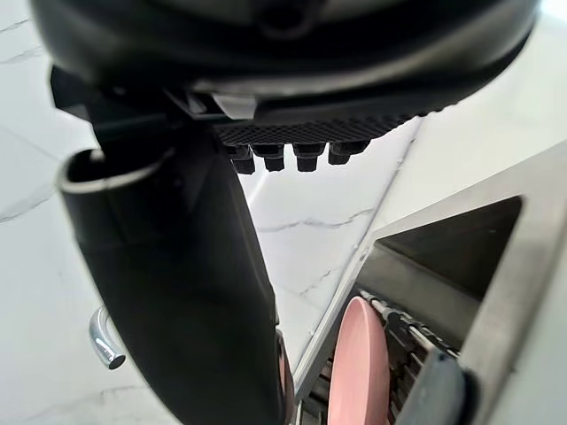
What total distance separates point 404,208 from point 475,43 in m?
0.559

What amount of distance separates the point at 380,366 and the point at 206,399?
8.32 inches

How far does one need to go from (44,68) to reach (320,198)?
0.729 m

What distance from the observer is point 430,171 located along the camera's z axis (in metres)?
0.562

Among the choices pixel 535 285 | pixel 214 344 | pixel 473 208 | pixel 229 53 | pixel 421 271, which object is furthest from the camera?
pixel 421 271

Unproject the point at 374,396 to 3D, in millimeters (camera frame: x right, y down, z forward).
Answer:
(70, 144, 216)

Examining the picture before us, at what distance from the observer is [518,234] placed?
0.102 m

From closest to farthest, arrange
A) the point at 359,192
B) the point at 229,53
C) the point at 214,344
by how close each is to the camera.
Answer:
the point at 229,53, the point at 214,344, the point at 359,192

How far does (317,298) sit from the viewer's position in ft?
1.836

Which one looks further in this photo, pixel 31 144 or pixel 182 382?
pixel 31 144

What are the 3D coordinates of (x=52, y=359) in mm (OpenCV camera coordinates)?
(-478, 286, 534)

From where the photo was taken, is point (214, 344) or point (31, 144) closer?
point (214, 344)

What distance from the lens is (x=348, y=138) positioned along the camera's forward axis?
0.081 m

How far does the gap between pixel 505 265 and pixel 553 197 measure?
0.029 m

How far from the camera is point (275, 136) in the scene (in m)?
0.079

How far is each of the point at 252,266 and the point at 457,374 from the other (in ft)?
0.275

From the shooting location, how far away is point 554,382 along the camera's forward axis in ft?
0.211

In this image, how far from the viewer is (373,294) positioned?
1.308 feet

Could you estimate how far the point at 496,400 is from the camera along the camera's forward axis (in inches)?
3.04

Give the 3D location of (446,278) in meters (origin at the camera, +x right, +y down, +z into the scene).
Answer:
(0.217, 0.083, 0.365)

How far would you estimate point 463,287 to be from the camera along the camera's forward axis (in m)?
0.359

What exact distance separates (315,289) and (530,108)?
1.935 feet

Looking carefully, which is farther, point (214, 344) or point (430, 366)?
point (430, 366)
